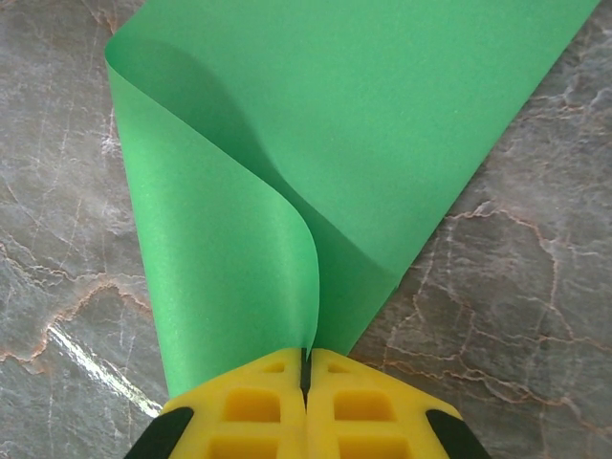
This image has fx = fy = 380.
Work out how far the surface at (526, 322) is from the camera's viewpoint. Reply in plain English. Roughly 80 mm.
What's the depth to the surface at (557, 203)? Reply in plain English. Depth: 77 mm.
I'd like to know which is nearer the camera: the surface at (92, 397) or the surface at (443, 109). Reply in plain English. The surface at (443, 109) is in front.
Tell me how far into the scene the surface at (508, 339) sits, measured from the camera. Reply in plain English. The surface at (508, 339) sits about 81 mm away.
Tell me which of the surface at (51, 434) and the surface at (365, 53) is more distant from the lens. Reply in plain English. Farther: the surface at (51, 434)
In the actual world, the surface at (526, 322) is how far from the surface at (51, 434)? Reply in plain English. Around 147 mm, point to point.
